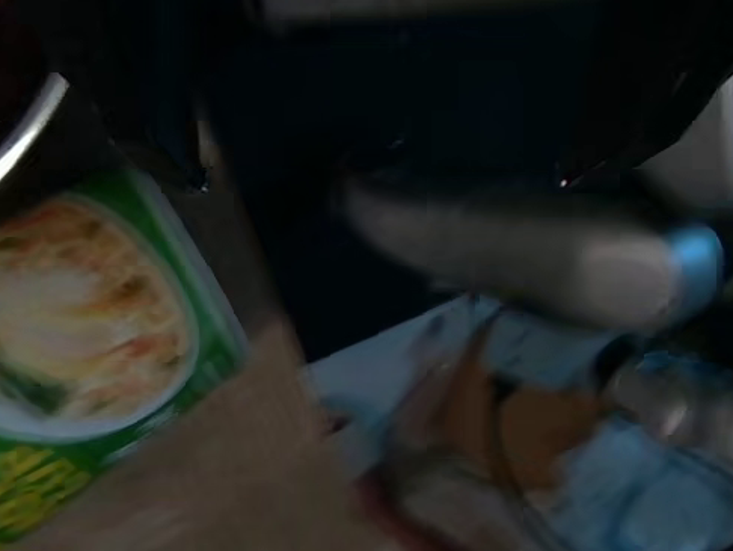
Question: Quick one: depth of pixel <702, 449>? Tell me briefly.
Answer: That's 438 mm.

Question: Pick the nearer of pixel <436, 206> and pixel <121, 515>. Tell me briefly.
Answer: Should be pixel <121, 515>.

Question: For pixel <24, 340> and pixel <594, 218>, which is farther from the camera? Tell me briefly.
Answer: Pixel <594, 218>, I'd say.

Question: Is pixel <160, 123> in excess of 100 mm from the lens?
Answer: No

Question: Looking at this photo, what's the depth of pixel <423, 254>? Tell me briefly.
Answer: Looks like 518 mm.

